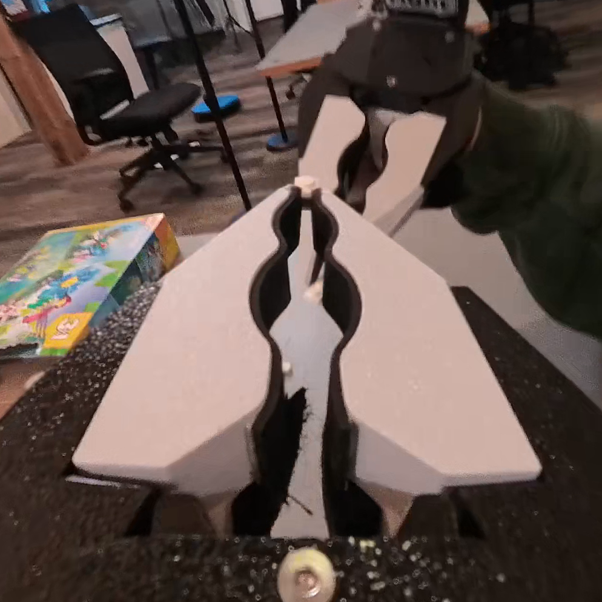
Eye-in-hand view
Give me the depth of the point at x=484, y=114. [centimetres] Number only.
27.7

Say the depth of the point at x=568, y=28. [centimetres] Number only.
313.6

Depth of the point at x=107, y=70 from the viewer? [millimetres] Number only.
2098

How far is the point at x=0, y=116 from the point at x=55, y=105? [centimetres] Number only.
169.5

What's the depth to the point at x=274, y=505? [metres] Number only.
0.368

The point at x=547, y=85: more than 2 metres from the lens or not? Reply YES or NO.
YES

